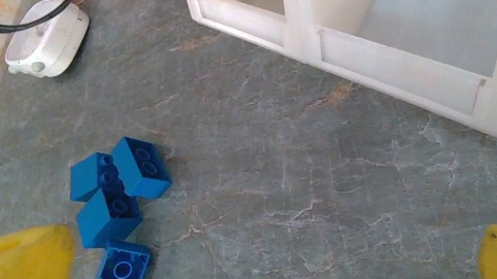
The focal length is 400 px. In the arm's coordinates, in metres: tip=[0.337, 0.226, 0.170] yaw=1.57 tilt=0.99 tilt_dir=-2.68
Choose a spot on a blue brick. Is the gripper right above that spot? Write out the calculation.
Blue brick: at (143, 173)
Spot straight below the gripper: (439, 251)
Offset right in the image ≈ -0.206 m
Offset up in the image ≈ 0.058 m
Image right, in the arm's axes = (cos(yaw), sin(yaw)) = (cos(1.57), sin(1.57)) = (0.001, 1.000)
Image up, in the arm's axes = (-sin(yaw), cos(yaw)) = (-1.000, 0.001)
Move = offset right · image right + offset up · image up = -0.206 · (0.001, 1.000) + 0.058 · (-1.000, 0.001) = (-0.058, -0.206) m
New position = tip + move = (0.337, 0.226) + (-0.058, -0.206) = (0.279, 0.020) m
Distance to move = √((-0.058)² + (-0.206)²) = 0.214 m
Lined up (within 0.02 m)? 0.214 ≥ 0.02, so no
